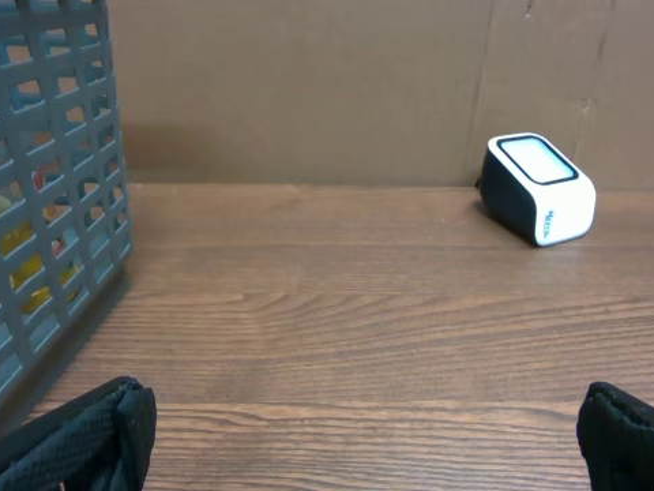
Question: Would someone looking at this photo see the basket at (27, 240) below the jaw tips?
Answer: No.

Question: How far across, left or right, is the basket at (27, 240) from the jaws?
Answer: Centering the tool tip on the basket at (27, 240) calls for a sideways translation of 0.186 meters to the left.

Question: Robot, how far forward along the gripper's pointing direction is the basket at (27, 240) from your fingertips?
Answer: Moving straight along its axis, the tool tip reaches the level of the basket at (27, 240) after 0.153 meters.

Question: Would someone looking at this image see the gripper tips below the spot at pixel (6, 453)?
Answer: No.

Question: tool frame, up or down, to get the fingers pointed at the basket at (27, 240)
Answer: For pointing at the basket at (27, 240), the required vertical shift in the gripper's own frame is down.

